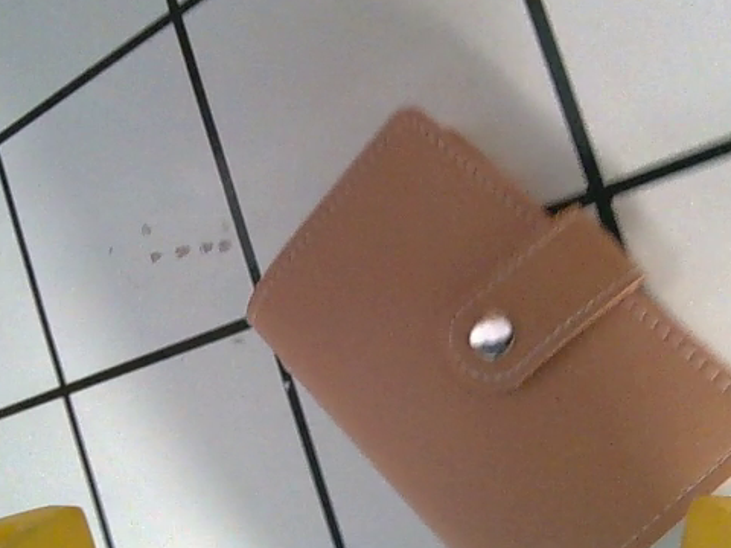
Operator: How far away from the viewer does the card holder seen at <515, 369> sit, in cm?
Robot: 12.8
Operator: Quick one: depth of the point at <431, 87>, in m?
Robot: 0.159
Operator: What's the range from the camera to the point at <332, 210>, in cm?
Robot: 15.1
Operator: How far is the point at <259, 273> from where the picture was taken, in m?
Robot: 0.184
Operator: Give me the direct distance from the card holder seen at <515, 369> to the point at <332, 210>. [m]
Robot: 0.059
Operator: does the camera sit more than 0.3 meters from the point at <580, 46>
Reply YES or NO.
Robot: NO
